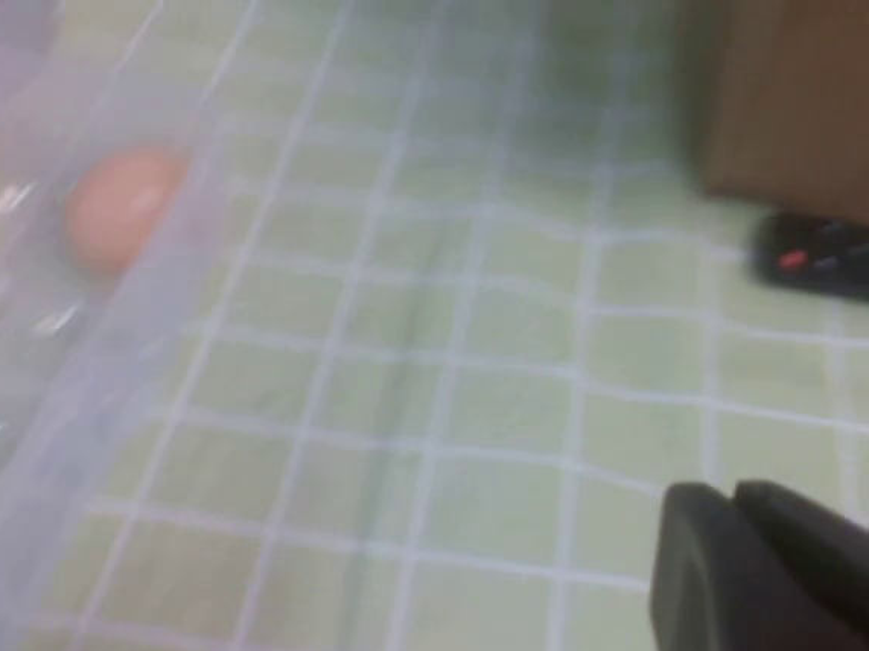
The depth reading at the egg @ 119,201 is 0.339 meters.
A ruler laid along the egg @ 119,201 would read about 0.054 meters.
